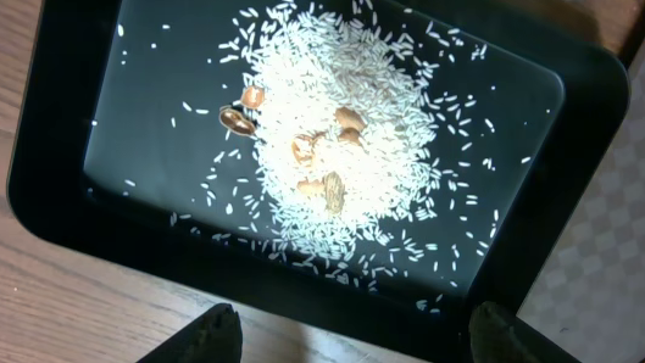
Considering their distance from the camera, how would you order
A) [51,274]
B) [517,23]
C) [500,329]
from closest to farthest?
[500,329] < [517,23] < [51,274]

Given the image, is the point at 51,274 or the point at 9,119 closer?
the point at 9,119

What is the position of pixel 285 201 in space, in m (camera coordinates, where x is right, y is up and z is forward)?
(-0.021, -0.012, 0.238)

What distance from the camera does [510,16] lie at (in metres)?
0.181

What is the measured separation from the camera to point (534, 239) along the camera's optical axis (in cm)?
21.8

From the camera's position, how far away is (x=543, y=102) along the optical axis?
0.721 ft

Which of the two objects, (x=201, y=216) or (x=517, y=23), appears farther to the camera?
(x=201, y=216)

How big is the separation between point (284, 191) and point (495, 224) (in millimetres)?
131

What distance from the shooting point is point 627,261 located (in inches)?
9.52

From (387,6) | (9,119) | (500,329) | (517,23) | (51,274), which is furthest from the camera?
(51,274)

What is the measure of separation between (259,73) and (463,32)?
4.51 inches

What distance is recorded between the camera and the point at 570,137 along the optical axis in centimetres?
21.2

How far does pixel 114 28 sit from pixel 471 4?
7.30 inches

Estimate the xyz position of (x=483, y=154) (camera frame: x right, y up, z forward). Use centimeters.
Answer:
(9.6, 1.6, 22.8)

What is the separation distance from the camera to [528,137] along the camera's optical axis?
0.738ft

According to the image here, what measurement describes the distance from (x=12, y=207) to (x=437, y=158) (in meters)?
0.224

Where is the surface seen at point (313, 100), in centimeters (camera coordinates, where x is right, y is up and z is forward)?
(-0.4, 4.4, 21.8)

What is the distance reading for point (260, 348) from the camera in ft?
0.883

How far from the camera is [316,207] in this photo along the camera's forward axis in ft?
0.775

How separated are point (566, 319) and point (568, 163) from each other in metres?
0.117

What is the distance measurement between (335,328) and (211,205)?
10.2cm

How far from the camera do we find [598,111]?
19.8 cm

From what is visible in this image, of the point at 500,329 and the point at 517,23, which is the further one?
the point at 517,23
